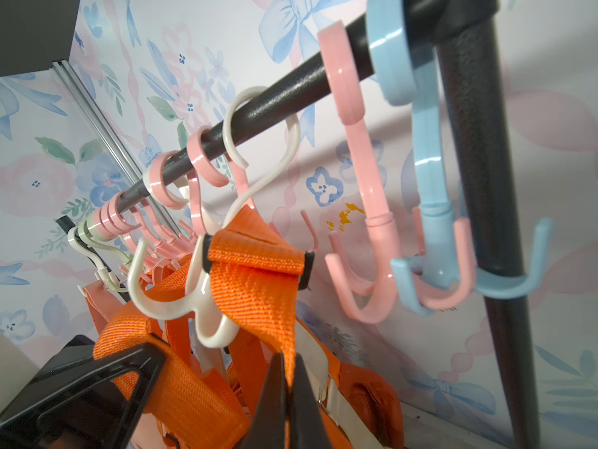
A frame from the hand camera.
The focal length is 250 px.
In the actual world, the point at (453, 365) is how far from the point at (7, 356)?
Roughly 51.4cm in a straight line.
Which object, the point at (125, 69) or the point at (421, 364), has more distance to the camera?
The point at (125, 69) lies farther out.
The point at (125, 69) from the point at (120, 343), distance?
Approximately 59.6cm.
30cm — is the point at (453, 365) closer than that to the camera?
no
